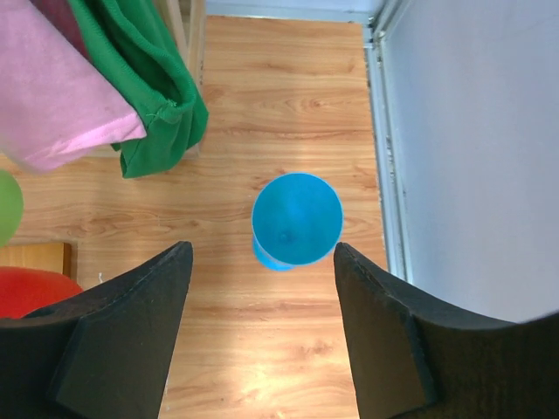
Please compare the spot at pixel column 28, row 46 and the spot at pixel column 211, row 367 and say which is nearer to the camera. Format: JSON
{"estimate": "spot at pixel column 28, row 46"}
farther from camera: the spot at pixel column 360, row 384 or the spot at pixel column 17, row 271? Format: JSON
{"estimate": "spot at pixel column 17, row 271"}
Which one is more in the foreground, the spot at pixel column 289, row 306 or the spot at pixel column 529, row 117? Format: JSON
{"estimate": "spot at pixel column 529, row 117"}
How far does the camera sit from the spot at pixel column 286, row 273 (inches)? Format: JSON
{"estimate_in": 17.9}
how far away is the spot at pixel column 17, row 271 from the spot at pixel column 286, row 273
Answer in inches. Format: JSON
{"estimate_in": 12.0}
